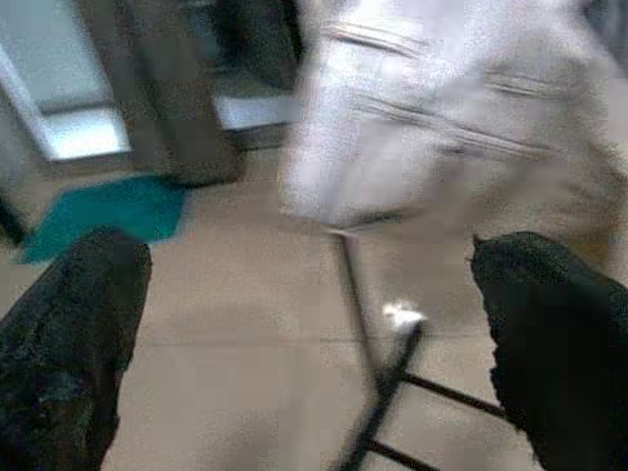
Operator: Say the depth of the surface at [430, 425]. In cm, please. A rough figure will do. Don't use digits.
Robot: Eighty-five centimetres
Operator: I'd like to know which is nearer the camera: the surface at [441, 72] or the surface at [381, 391].
Robot: The surface at [441, 72]
Operator: What's the depth of the surface at [61, 427] in this frame in cm? A rough figure will do. Don't use digits.
Robot: Six centimetres
Operator: How far off is the surface at [4, 343] from whoever took this picture in cm? A rough figure will do. Don't use digits.
Robot: Six centimetres
Operator: How far away does the surface at [417, 161] sit from the point where this was shot in cm? A rough figure will do. Don't use digits.
Robot: Thirty-one centimetres
